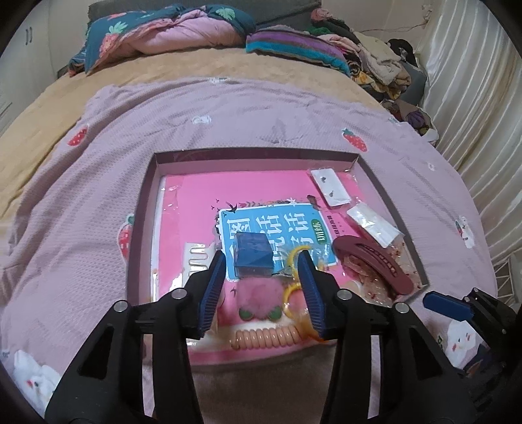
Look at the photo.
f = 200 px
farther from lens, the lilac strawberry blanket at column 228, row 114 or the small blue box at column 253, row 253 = The lilac strawberry blanket
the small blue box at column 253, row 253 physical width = 33mm
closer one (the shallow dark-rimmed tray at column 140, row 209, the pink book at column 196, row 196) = The shallow dark-rimmed tray
